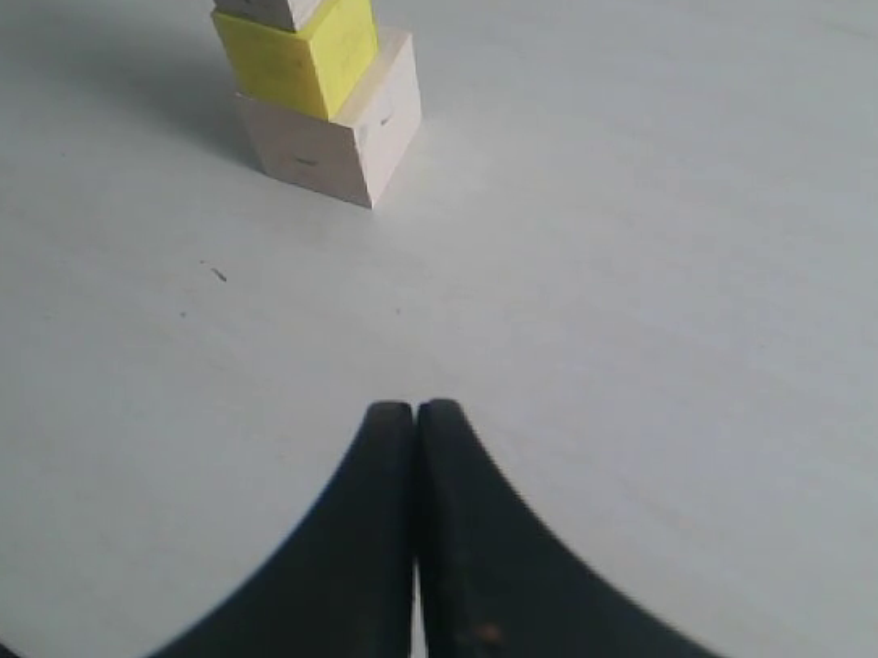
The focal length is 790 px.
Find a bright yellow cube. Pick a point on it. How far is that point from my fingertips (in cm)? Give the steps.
Where the fingertips would meet: pixel (414, 462), depth ≈ 12.0 cm
Bright yellow cube: pixel (304, 71), depth ≈ 41.9 cm
Forward = object depth - fingertip depth = 41.9 - 12.0 = 29.9 cm
Right of the fingertips ≈ -5.4 cm
Down from the fingertips ≈ -12.2 cm
Total distance = sqrt(forward^2 + right^2 + down^2) = sqrt(29.9^2 + (-5.4)^2 + (-12.2)^2) = 32.7 cm
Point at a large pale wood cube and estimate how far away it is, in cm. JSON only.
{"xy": [345, 157], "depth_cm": 47.4}
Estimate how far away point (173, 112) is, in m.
0.581
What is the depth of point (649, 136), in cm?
51.7
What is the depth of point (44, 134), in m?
0.584
